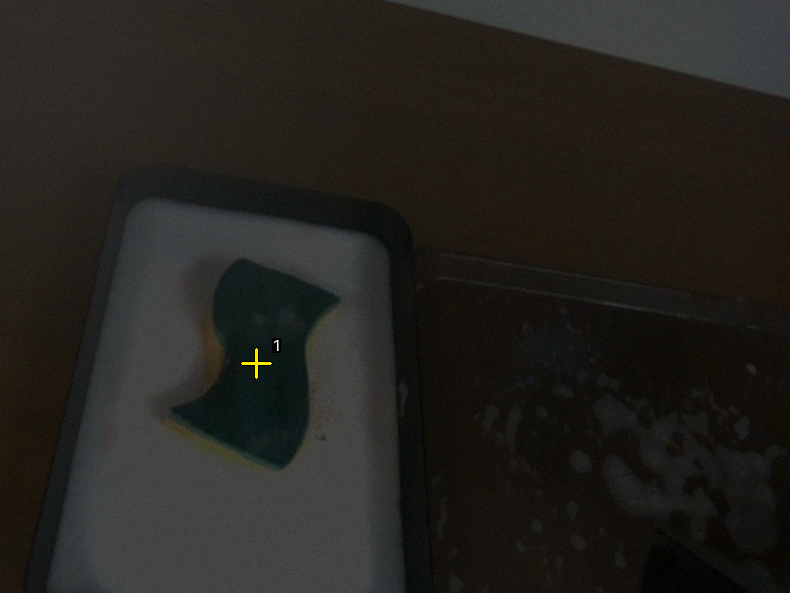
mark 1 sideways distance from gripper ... left: 0.04 m
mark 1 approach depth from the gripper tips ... 0.25 m
